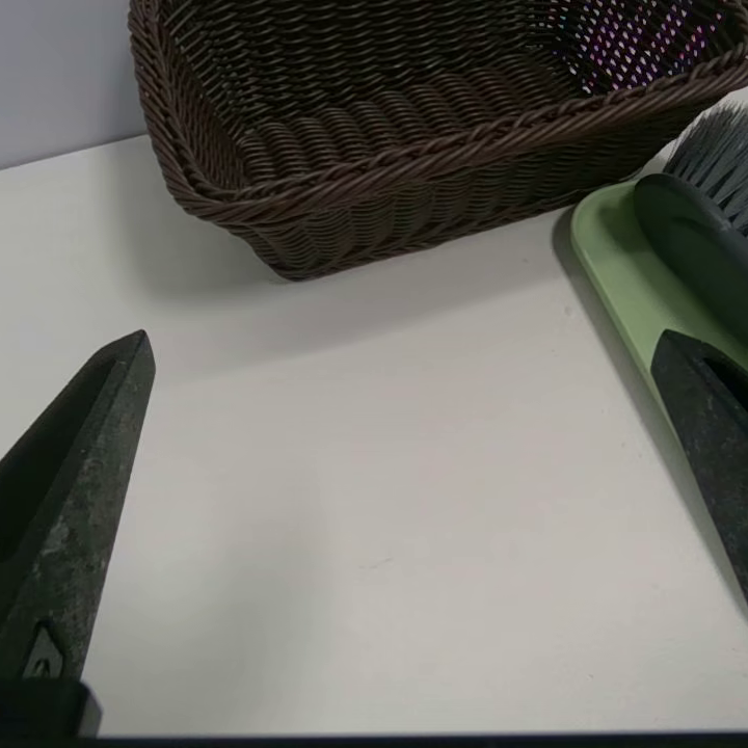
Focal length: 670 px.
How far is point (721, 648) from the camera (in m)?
0.270
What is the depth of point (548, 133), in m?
0.295
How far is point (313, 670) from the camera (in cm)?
28.4
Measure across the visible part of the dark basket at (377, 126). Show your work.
True span ≈ 26.7 cm
Edge pixels: (152, 139), (670, 139)
Span in pixels = 670 - 152 = 518 px
